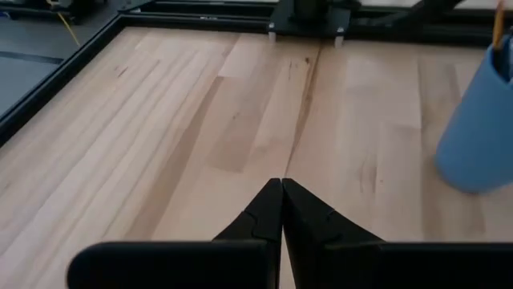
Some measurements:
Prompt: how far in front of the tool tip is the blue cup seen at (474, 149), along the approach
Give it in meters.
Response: 0.098 m

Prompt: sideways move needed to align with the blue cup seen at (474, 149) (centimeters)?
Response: 16.4 cm to the right

